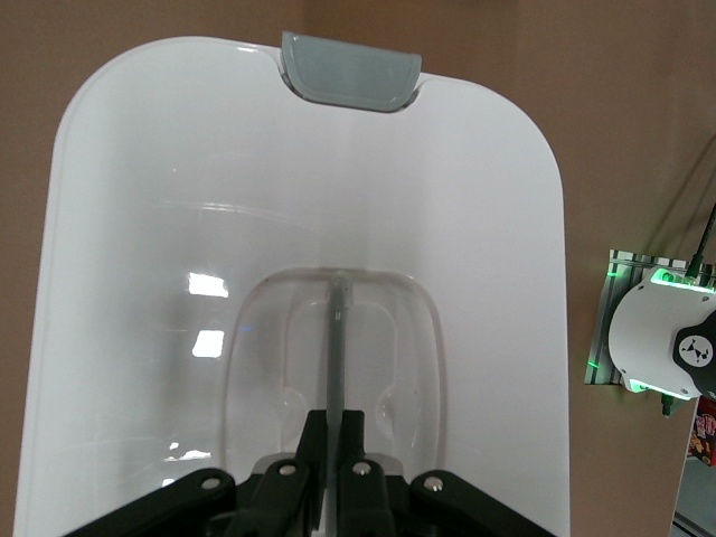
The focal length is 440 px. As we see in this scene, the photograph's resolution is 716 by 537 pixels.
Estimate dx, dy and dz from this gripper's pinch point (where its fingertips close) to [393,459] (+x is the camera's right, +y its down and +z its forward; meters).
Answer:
(0.024, 0.015, 0.015)

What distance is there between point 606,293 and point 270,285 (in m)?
0.57

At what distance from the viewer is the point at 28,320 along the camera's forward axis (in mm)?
359

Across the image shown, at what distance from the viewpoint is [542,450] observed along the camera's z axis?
18.7cm

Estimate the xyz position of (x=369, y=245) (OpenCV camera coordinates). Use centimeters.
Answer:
(0.4, -1.3, 19.7)

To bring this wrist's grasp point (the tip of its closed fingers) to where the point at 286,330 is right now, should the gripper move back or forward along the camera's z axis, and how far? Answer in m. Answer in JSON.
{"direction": "forward", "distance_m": 0.027}

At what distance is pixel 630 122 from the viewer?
0.57 metres

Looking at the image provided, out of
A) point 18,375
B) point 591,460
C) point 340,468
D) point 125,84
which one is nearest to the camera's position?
point 340,468

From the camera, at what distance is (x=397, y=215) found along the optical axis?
0.20 m

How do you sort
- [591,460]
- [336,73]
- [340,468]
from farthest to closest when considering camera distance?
[591,460], [336,73], [340,468]

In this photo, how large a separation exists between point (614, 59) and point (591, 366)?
410 millimetres

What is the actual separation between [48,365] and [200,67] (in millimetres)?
120

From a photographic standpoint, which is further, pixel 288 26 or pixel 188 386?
pixel 288 26

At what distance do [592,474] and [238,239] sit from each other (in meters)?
0.69

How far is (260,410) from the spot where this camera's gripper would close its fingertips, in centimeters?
4.1

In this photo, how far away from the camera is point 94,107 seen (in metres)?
0.15

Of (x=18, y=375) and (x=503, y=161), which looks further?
(x=18, y=375)

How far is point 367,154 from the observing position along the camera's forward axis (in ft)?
0.62

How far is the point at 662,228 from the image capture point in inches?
24.71

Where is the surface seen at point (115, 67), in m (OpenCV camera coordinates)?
(-0.088, -0.074, 0.154)

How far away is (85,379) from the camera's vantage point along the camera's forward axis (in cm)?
15.4

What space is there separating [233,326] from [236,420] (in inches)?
1.58

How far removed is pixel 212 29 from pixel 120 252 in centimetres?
30.1

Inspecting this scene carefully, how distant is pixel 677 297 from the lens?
0.56 metres

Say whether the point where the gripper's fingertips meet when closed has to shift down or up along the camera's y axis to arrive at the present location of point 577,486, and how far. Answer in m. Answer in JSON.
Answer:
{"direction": "down", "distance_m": 0.254}

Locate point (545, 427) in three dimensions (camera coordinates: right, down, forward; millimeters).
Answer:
(80, 68, 188)
